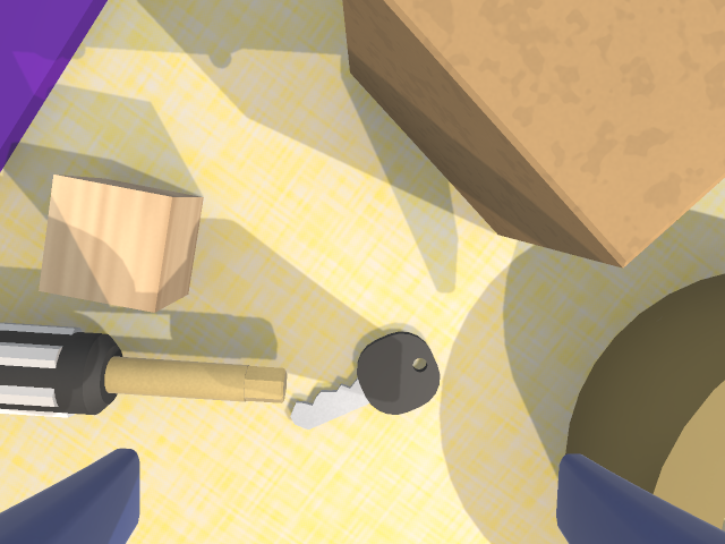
left shift needed to align gripper with the screwdriver? Yes or no?
Answer:
Yes
How far forward is the screwdriver, measured from the fingertips along where the gripper points?
Answer:
32 millimeters
hey which is nearer the gripper tips, the key or the cube located at (119, 243)?
Answer:
The key
What translation, sideways and vertical only, points the jaws at the spot at pixel (408, 527)?
Answer:
17 millimeters right; 35 millimeters down
